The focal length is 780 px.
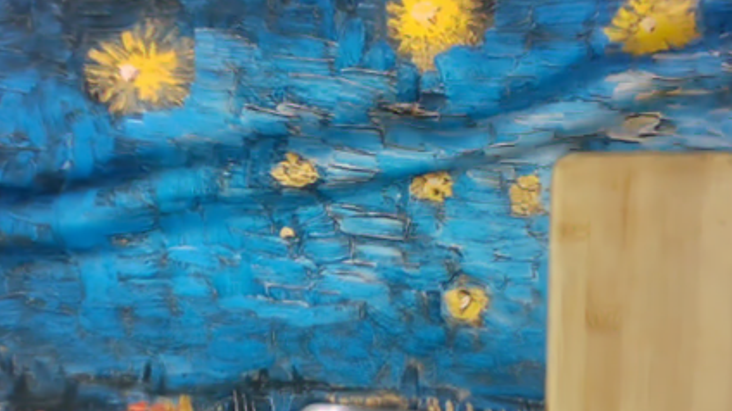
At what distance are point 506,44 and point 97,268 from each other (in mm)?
270

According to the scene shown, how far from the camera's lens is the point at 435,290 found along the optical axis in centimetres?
45.2

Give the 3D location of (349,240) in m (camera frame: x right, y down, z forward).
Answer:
(-0.010, 0.021, 0.452)

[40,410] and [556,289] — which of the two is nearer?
[556,289]

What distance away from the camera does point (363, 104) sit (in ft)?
1.464

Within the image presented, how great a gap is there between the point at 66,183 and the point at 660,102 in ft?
1.120

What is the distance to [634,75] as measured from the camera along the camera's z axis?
1.443ft

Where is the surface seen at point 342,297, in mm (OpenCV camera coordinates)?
(-14, 54, 454)

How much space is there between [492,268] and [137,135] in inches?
8.64

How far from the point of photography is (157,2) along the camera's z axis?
0.446 metres

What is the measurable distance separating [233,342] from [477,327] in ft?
0.473

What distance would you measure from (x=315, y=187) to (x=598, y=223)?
160 millimetres

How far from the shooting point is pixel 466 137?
1.455ft

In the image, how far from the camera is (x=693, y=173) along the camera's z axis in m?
0.429

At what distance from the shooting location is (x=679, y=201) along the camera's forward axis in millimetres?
430

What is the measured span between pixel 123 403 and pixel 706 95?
38.1 centimetres

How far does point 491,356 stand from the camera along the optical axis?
455 millimetres

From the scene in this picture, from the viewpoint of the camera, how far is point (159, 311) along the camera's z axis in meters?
0.460

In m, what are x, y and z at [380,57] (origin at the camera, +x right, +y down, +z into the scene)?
(0.008, -0.083, 0.444)
